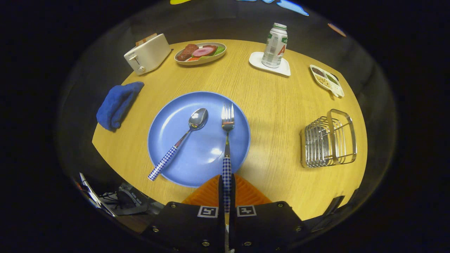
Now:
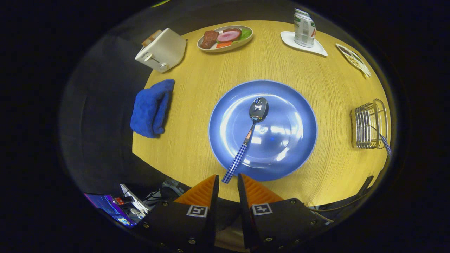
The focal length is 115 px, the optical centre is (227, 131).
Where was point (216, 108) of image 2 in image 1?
[161, 111]
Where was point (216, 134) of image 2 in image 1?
[155, 134]
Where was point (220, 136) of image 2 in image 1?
[157, 137]
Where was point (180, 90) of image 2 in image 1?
[144, 93]
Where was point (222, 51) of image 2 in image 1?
[190, 64]
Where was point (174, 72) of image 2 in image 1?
[147, 76]
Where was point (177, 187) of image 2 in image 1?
[130, 191]
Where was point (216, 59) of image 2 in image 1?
[183, 72]
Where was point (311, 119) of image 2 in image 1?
[246, 134]
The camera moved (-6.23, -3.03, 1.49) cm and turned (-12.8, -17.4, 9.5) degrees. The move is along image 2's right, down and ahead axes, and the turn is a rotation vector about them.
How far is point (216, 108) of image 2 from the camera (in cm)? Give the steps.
Same point in image 1: (161, 111)
Lens distortion: too large to triangulate
Depth ≈ 22.8 cm
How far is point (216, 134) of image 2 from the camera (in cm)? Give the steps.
Same point in image 1: (155, 134)
Lens distortion: too large to triangulate
Depth ≈ 23.6 cm
